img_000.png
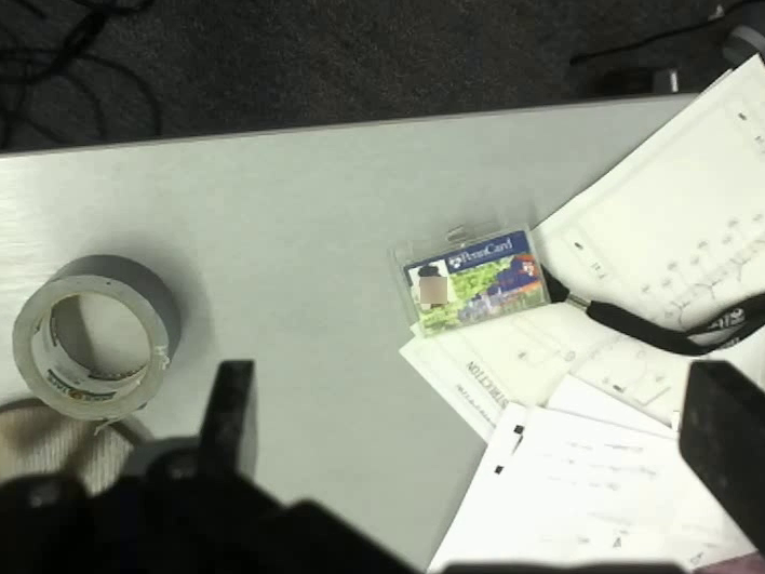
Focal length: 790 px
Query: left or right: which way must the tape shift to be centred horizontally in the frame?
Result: right
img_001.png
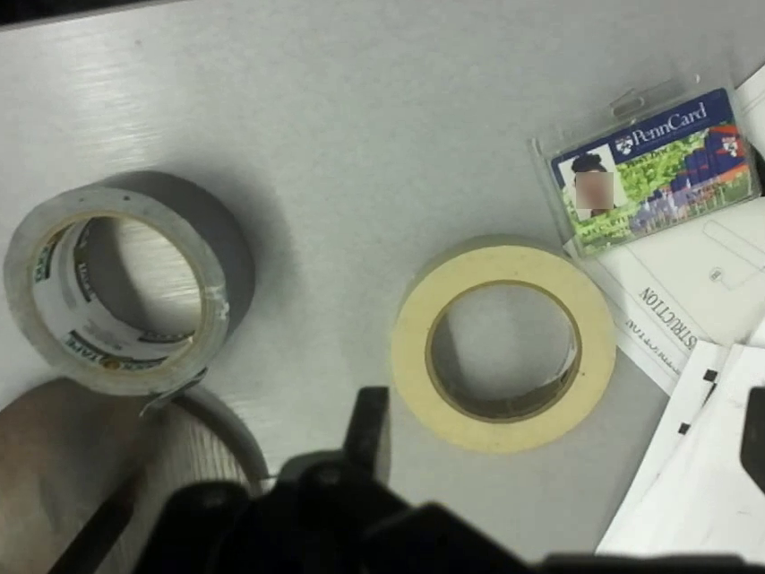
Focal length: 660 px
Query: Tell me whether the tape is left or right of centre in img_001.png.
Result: right
